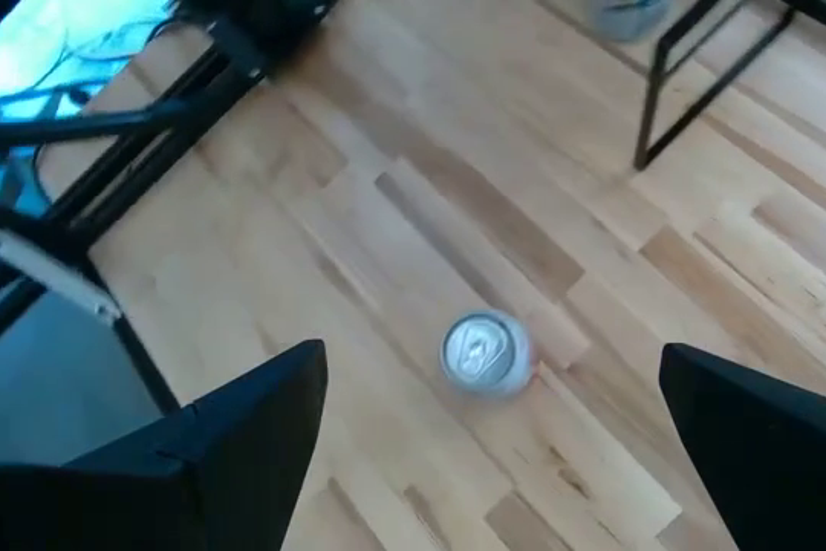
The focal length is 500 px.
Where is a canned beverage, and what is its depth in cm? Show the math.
Pixel: (485, 352)
Opposite edges: (441, 352), (531, 352)
Span in pixels = 531 - 441 = 90 px
Real span ~ 6.4 cm
Distance from the camera = focal length * real span / span in pixels = 500 * 6.4 / 90 = 35.6 cm
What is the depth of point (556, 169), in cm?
49.1
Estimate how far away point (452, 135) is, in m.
0.528
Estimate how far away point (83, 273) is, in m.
0.607
